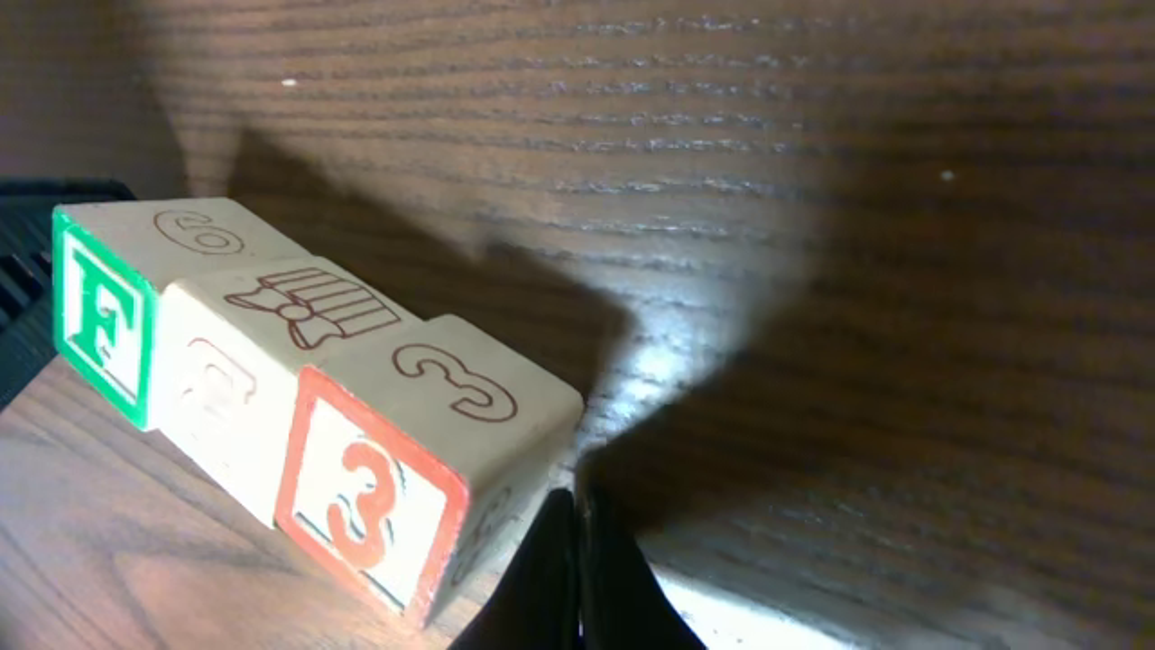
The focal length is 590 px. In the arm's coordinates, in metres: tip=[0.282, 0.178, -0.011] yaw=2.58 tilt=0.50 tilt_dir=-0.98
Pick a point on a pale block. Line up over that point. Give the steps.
Pale block: at (130, 244)
Where the gripper would land: (580, 526)
Offset right in the image ≈ -0.069 m
Offset up in the image ≈ 0.046 m
Image right, in the arm's axes = (cos(yaw), sin(yaw)) = (cos(2.58), sin(2.58)) = (-0.846, 0.533)
Image up, in the arm's axes = (-sin(yaw), cos(yaw)) = (-0.533, -0.846)
Move = offset right * image right + offset up * image up = -0.069 * (-0.846, 0.533) + 0.046 * (-0.533, -0.846) = (0.034, -0.076) m
New position = tip + move = (0.282, 0.178) + (0.034, -0.076) = (0.316, 0.102) m
Length of the move = sqrt(0.034^2 + (-0.076)^2) = 0.083 m
Lined up already (within 0.02 m)? 0.083 >= 0.02, so no
